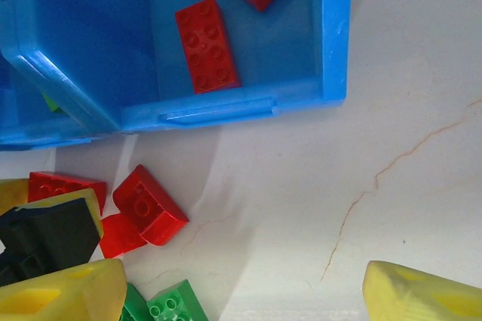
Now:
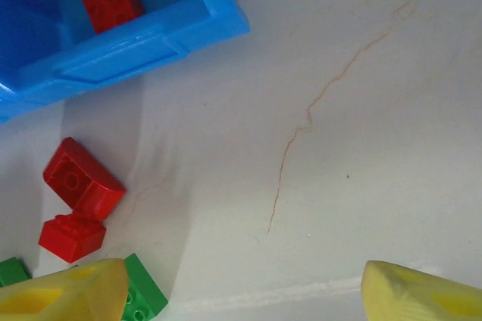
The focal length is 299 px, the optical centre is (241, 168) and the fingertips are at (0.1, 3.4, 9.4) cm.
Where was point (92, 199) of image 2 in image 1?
[159, 227]
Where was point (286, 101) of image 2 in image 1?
[357, 165]
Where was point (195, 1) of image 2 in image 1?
[311, 82]
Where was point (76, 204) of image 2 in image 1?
[144, 230]
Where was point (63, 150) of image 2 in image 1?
[137, 177]
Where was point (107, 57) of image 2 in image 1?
[213, 112]
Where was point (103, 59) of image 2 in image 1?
[211, 112]
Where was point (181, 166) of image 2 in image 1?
[247, 206]
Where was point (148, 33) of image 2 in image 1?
[259, 99]
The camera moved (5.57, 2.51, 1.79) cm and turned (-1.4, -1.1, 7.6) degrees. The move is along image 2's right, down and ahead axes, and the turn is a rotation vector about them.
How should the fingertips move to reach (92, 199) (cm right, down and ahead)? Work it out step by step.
Same point in image 1: (159, 227)
Lens distortion: small
With the camera's turn undone = (159, 227) rotated by (1.4, 1.1, -7.6) degrees = (173, 229)
Shift in x = 173 - 92 = 81 px
Pixels from centre = 173 - 241 = -68 px
Depth = (focal length * move right - pixels from centre * move ahead) / shift = (299 * 5.57 - (-68) * 1.79) / 81 = (1665.43 - (-121.72)) / 81 = 1787.15 / 81 = 22.1 cm
Right of the camera = (x - centre x) * depth / focal length = (92 - 241) * 22.1 / 299 = -11.0 cm
Down from the camera = (y - centre y) * depth / focal length = (199 - 168) * 22.1 / 299 = 2.3 cm
From the fingertips = (right, down, depth) - fingertips = (-11.0, 2.3, 22.1) - (0.1, 3.4, 9.4) = (-11.1, -1.1, 12.7) cm
Between the fingers? no
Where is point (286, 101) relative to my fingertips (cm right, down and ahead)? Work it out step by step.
Same point in image 1: (357, 165)
Lens distortion: small
With the camera's turn undone = (357, 165) rotated by (1.4, 1.1, -7.6) degrees = (362, 142)
Shift in x = 362 - 286 = 76 px
Pixels from centre = 362 - 241 = 121 px
Depth = (focal length * move right - pixels from centre * move ahead) / shift = (299 * 5.57 - 121 * 1.79) / 76 = (1665.43 - 216.59) / 76 = 1448.84 / 76 = 19.1 cm
Right of the camera = (x - centre x) * depth / focal length = (286 - 241) * 19.1 / 299 = 2.9 cm
Down from the camera = (y - centre y) * depth / focal length = (101 - 168) * 19.1 / 299 = -4.3 cm
From the fingertips = (right, down, depth) - fingertips = (2.9, -4.3, 19.1) - (0.1, 3.4, 9.4) = (2.8, -7.7, 9.7) cm
Between the fingers? no
